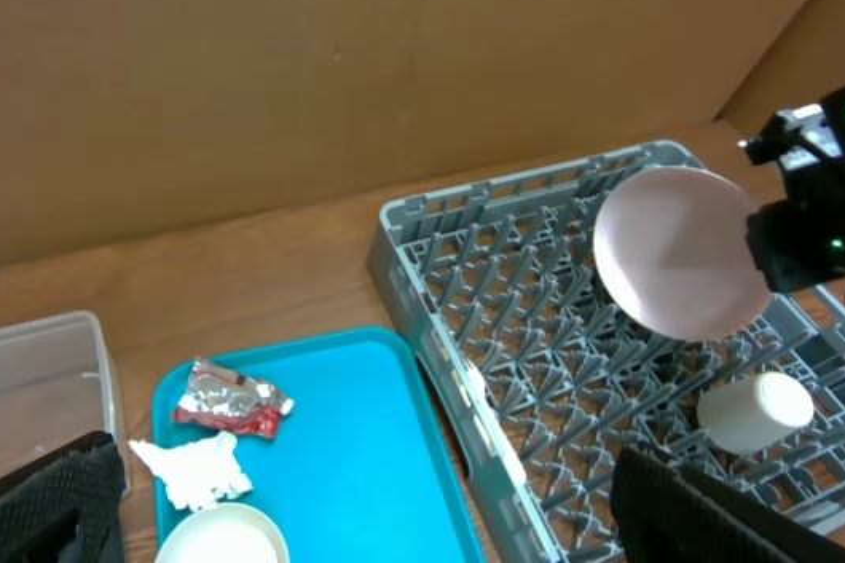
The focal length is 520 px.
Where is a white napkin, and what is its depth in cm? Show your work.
Pixel: (198, 469)
Endpoints: (188, 443), (194, 508)
Size in pixels = √((194 - 188)² + (508 - 443)²) = 65 px
Real size ≈ 6.3 cm
Distance from the camera = focal length × real size / size in pixels = 520 × 6.3 / 65 = 50.4 cm
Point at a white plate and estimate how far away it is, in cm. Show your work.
Pixel: (679, 275)
Endpoints: (665, 168), (693, 341)
Size in pixels = √((693 - 665)² + (341 - 168)²) = 175 px
Real size ≈ 19.5 cm
Distance from the camera = focal length × real size / size in pixels = 520 × 19.5 / 175 = 57.9 cm
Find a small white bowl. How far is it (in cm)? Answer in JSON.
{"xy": [195, 530], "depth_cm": 49.6}
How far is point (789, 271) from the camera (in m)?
0.392
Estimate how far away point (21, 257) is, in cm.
67.8
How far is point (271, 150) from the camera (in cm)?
67.5
